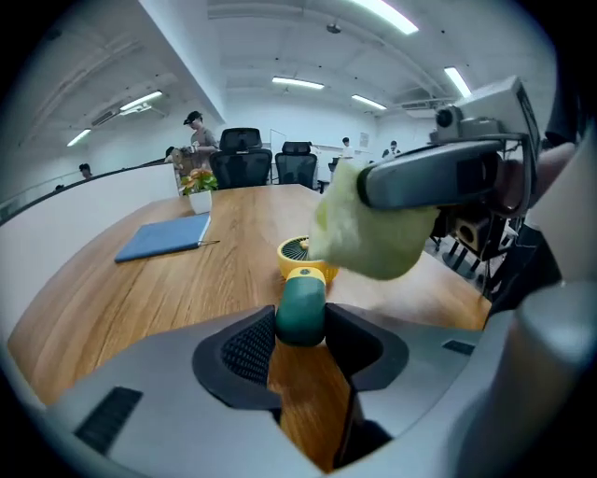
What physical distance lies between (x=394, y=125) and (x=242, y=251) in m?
6.79

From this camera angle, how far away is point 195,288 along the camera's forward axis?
158 mm

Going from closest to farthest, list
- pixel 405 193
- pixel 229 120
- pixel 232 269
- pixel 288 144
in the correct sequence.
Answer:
1. pixel 405 193
2. pixel 232 269
3. pixel 288 144
4. pixel 229 120

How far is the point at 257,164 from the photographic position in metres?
1.11

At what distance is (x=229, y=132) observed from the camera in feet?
2.85

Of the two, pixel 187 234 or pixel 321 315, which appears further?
pixel 187 234

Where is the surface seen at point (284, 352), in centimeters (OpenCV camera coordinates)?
(-1.1, 10.2, 10.5)

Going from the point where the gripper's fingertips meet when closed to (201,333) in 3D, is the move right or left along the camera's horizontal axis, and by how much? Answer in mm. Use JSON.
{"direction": "left", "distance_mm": 52}

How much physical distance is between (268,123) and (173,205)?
4.74 metres

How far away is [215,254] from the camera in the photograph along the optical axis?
0.731 ft

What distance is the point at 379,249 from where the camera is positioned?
0.09 metres

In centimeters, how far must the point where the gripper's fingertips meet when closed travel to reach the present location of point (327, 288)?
7.1

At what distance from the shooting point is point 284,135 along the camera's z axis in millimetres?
3910

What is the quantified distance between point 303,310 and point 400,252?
3.08 inches

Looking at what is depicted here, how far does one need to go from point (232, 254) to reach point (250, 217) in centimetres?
16.4

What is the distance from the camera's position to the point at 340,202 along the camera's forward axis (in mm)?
77

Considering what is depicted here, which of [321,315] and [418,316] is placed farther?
[418,316]

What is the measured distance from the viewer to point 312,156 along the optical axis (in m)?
1.67

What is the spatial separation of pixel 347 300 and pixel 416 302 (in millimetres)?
96

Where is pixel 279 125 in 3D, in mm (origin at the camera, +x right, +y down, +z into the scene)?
(-596, -3610, 3835)

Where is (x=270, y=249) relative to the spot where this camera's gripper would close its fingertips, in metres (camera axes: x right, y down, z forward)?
(-0.056, -0.032, 0.131)

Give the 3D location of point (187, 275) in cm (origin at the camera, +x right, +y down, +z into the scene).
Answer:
(-16.4, 5.7, 17.4)

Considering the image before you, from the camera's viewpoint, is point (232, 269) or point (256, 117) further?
point (256, 117)

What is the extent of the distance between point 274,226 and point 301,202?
0.23 m

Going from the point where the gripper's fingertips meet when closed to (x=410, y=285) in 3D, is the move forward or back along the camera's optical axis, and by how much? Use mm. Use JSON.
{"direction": "forward", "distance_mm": 58}

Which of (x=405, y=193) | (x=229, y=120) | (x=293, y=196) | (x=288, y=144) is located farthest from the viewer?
(x=229, y=120)

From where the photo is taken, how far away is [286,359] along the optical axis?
0.10 metres
